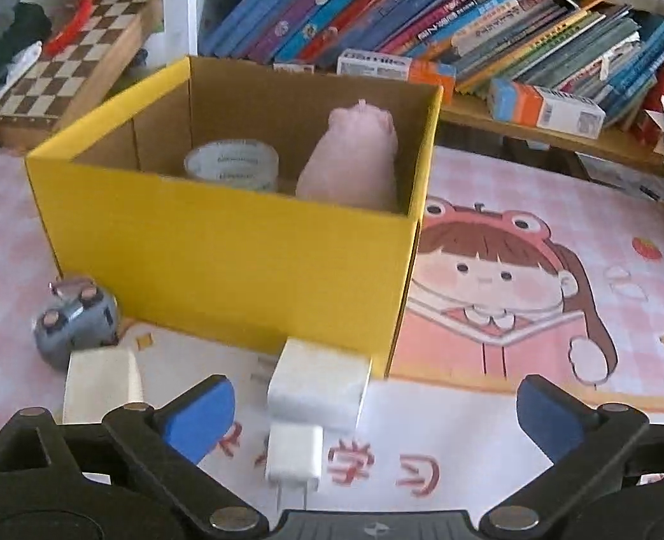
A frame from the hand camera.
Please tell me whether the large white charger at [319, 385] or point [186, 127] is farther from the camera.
Point [186, 127] is farther.

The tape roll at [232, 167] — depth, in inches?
It's roughly 17.2 inches from the lens.

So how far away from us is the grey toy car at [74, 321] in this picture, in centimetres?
26.1 centimetres or so.

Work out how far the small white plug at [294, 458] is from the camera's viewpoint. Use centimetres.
Roughly 21.9 centimetres from the viewpoint.

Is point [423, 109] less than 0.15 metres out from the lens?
no

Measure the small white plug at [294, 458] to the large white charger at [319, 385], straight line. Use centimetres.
About 4.6 centimetres.

